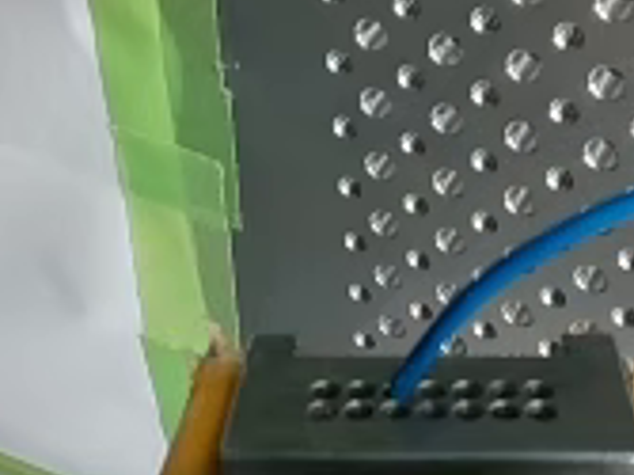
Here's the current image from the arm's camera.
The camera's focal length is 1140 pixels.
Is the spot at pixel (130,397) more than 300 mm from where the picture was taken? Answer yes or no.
yes
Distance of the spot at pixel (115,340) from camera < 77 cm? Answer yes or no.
yes
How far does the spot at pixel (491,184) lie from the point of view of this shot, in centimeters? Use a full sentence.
From the viewpoint of this photo, the spot at pixel (491,184) is 29.1 cm away.
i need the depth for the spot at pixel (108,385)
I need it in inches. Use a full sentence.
Looking through the camera, the spot at pixel (108,385) is about 17.7 in away.
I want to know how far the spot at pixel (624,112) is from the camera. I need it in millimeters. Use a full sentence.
The spot at pixel (624,112) appears at a camera distance of 258 mm.
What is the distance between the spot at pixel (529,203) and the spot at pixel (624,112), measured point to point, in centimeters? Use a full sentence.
distance from the spot at pixel (529,203) to the spot at pixel (624,112) is roughly 4.2 cm
